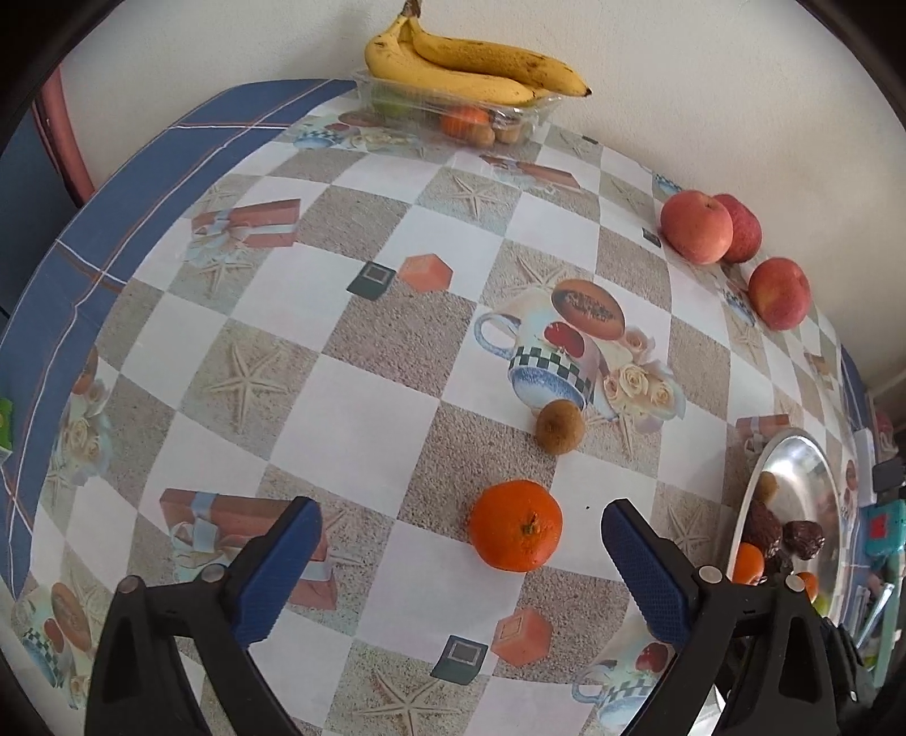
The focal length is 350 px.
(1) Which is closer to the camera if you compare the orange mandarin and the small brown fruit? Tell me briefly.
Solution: Pretty sure it's the orange mandarin.
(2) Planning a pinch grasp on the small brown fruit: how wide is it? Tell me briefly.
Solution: Something like 2.5 centimeters.
